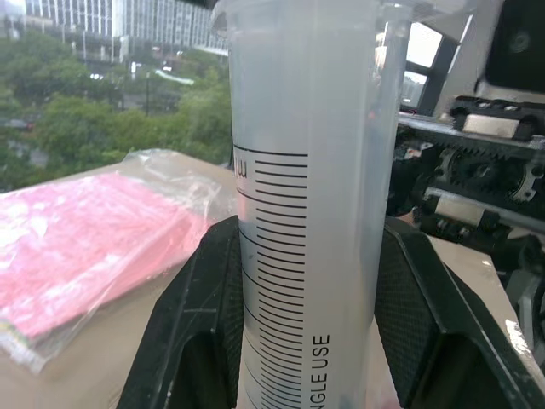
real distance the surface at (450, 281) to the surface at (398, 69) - 4.1cm
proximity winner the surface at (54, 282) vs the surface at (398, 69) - The surface at (398, 69)
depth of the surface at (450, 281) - 6.3cm
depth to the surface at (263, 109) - 6.7cm
